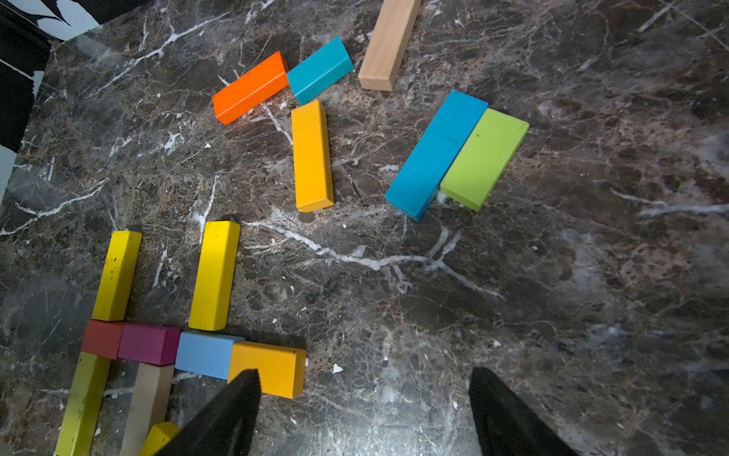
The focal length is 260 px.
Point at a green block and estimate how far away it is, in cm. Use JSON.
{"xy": [499, 132], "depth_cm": 17.4}
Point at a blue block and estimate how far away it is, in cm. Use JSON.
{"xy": [411, 193], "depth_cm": 18.5}
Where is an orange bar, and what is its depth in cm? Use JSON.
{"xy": [264, 81], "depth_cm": 26.0}
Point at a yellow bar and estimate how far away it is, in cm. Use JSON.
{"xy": [213, 285], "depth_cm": 22.6}
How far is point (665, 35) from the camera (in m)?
0.166
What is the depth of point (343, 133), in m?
0.233
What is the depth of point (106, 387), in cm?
26.6
